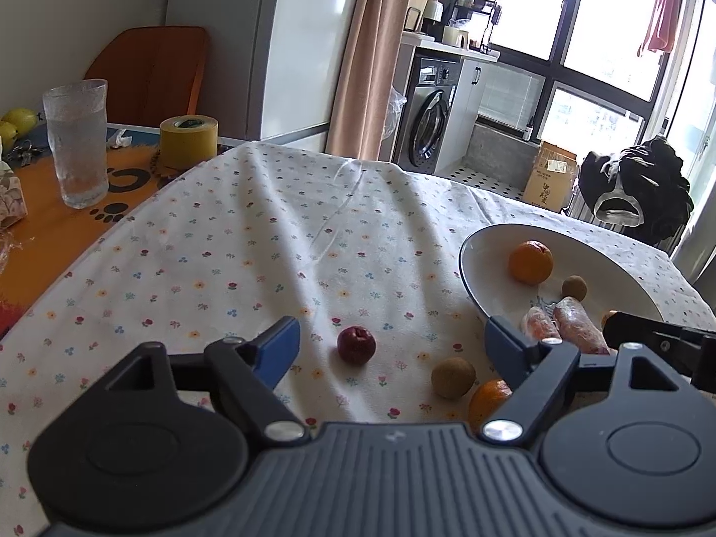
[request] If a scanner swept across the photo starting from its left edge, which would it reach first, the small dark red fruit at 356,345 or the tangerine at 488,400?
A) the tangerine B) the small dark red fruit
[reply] B
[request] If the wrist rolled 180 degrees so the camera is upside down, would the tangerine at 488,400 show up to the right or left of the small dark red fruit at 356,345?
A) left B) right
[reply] A
